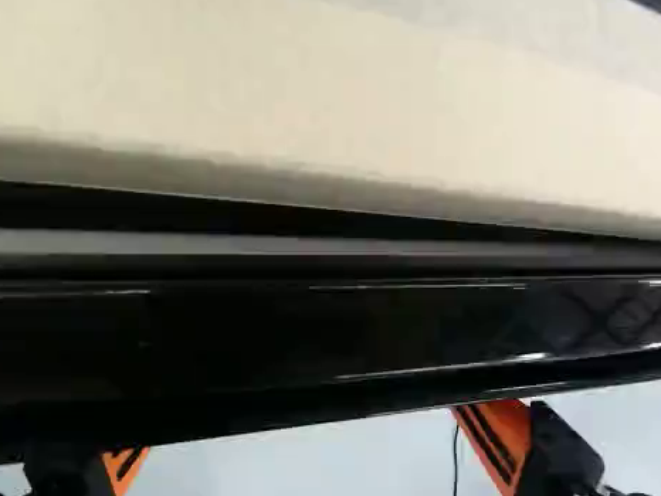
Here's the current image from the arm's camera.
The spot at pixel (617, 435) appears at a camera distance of 120.0 cm.
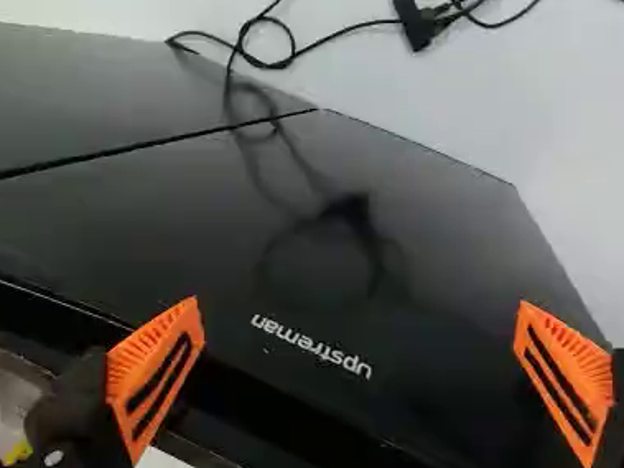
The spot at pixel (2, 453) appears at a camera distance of 53.7 cm.
